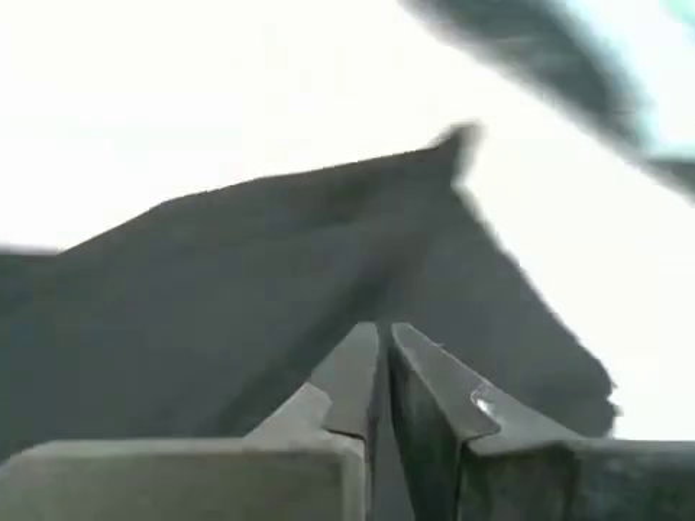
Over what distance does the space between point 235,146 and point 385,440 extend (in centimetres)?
15.6

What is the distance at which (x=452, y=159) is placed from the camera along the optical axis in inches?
11.58

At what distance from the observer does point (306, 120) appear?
0.259 m

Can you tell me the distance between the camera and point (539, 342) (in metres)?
0.263

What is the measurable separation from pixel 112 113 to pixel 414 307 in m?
0.171

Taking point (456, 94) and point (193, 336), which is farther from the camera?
point (456, 94)

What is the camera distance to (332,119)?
268mm

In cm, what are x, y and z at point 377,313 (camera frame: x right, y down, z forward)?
(1.4, 2.6, 23.0)

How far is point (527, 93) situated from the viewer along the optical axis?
1.171 feet

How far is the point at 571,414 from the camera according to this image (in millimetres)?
251

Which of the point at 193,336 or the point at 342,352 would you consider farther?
the point at 193,336

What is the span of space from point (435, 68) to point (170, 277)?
0.232m

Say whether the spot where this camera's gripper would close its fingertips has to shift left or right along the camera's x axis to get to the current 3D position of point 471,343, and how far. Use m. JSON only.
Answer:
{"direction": "right", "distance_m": 0.056}

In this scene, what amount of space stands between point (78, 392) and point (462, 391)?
15.5 cm

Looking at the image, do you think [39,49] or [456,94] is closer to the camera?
[39,49]

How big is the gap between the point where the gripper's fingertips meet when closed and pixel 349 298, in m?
0.118

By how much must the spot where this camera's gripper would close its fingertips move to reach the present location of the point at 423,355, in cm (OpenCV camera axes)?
(0.6, -0.3, -2.3)

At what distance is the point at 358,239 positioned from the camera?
24.3 cm

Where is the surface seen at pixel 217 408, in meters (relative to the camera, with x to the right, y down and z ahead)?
(-0.052, 0.059, 0.185)

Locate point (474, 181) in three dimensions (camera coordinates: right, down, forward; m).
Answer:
(0.079, -0.049, 0.294)

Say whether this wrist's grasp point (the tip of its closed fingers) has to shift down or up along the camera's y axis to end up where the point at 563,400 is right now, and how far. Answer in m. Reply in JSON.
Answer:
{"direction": "down", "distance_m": 0.055}

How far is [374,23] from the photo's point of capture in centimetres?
31.8

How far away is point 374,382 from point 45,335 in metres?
0.153

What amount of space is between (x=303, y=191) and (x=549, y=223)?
0.168 metres

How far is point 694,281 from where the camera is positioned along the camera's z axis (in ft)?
1.136

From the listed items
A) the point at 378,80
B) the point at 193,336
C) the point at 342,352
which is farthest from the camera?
the point at 378,80

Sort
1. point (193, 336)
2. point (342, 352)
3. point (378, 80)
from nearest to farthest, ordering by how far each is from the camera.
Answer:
point (342, 352) → point (193, 336) → point (378, 80)
